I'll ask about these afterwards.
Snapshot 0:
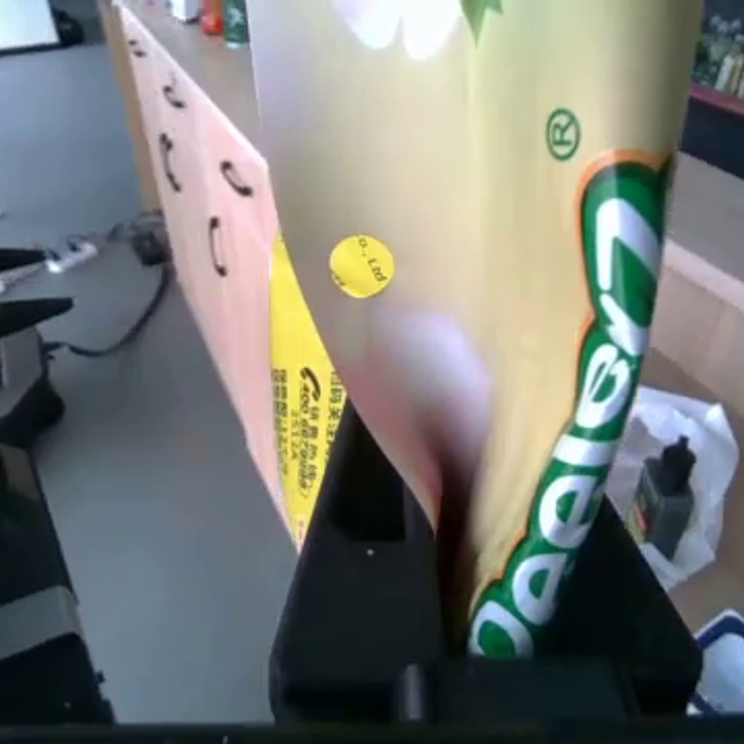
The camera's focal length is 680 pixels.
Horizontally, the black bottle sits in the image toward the right.
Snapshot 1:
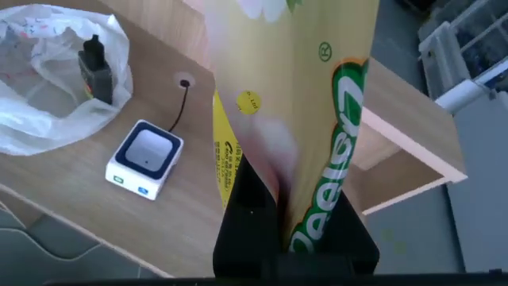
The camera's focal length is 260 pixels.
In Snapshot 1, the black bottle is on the left.
